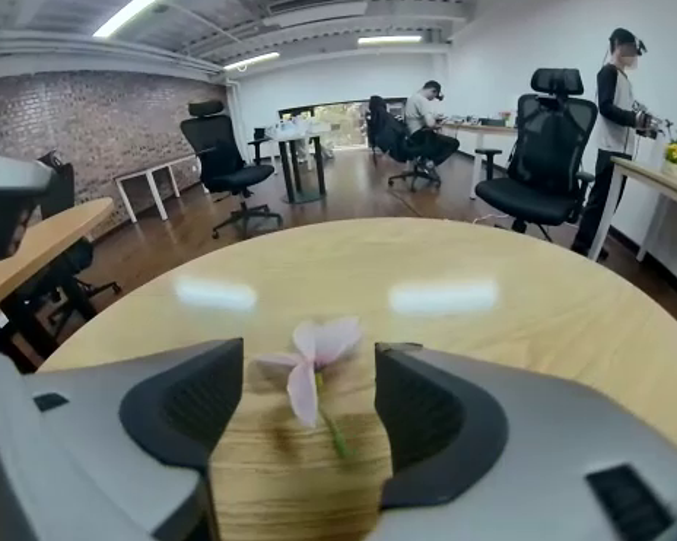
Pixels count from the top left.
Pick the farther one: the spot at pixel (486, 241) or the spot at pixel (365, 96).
spot at pixel (365, 96)
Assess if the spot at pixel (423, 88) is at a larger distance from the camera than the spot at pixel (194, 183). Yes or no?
No.
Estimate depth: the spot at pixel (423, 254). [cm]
23
